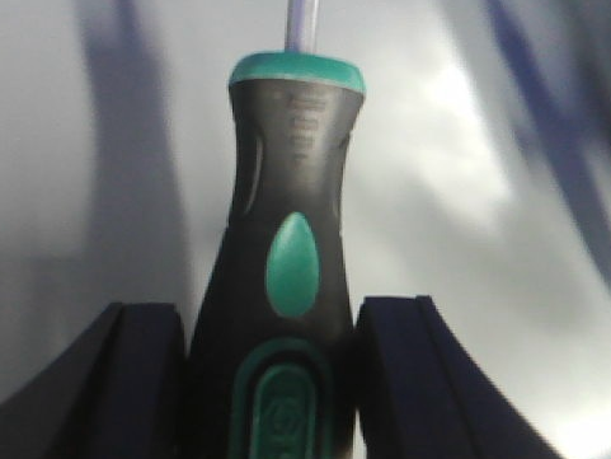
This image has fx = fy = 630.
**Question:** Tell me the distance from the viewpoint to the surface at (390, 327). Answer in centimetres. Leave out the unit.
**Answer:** 9.7

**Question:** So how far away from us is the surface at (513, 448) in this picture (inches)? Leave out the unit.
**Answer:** 2.9

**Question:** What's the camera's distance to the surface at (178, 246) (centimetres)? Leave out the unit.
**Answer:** 17.5

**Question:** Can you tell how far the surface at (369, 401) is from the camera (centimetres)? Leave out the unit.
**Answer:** 9.5

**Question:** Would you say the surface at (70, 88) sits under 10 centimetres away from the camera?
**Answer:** No.

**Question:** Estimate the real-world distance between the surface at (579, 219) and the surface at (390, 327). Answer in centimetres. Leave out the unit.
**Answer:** 22.5

